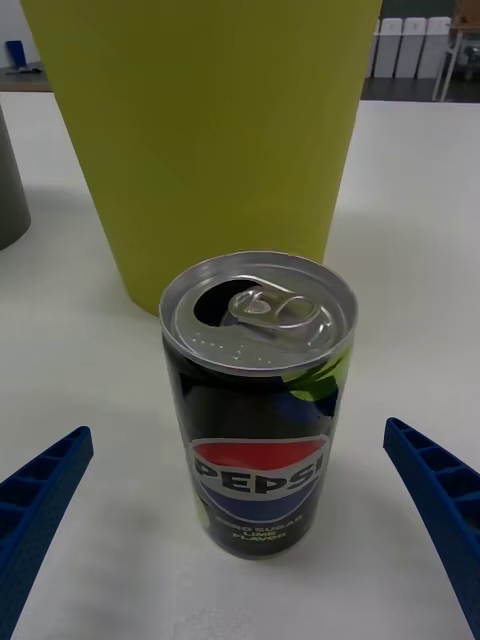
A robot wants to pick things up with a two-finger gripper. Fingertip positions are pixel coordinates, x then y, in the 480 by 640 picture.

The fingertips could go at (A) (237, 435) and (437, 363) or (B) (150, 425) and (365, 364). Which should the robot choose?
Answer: B

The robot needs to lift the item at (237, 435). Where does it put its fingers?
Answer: [[136, 378], [379, 379]]

